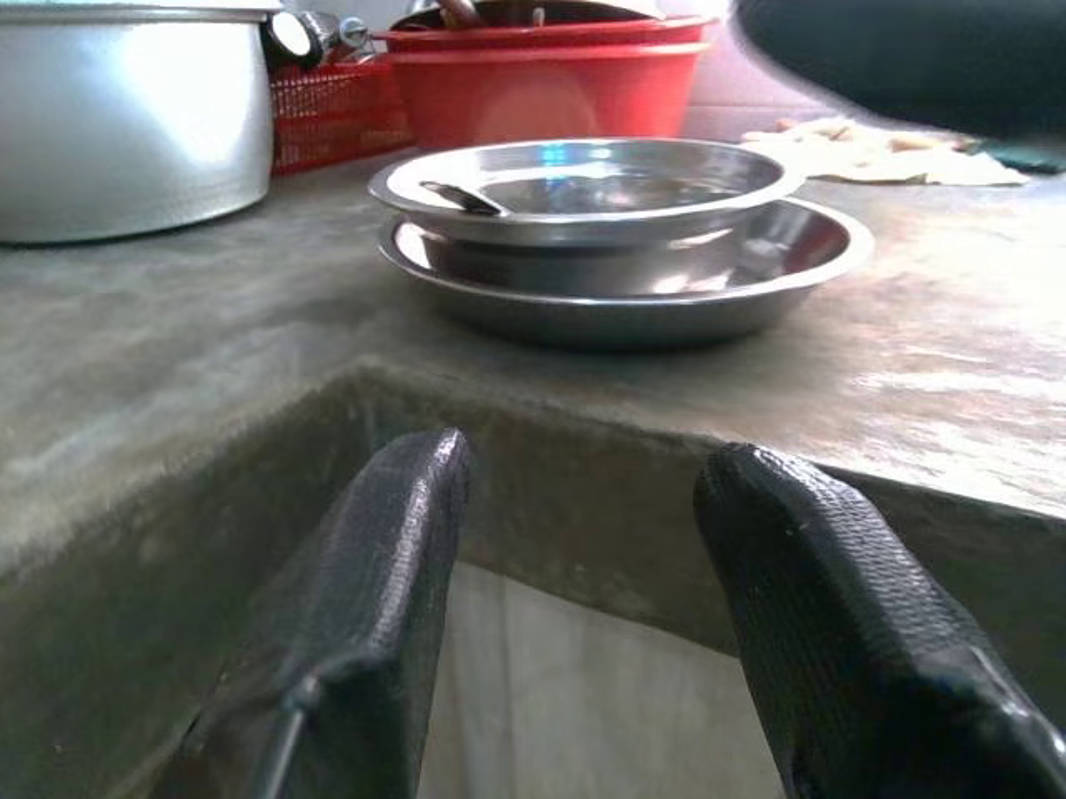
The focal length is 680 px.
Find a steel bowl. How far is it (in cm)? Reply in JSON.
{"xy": [572, 192], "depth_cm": 31.0}
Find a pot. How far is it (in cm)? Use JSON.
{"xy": [139, 129], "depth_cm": 35.4}
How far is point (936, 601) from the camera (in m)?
0.06
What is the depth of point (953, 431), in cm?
18.1
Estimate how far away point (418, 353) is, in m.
0.23
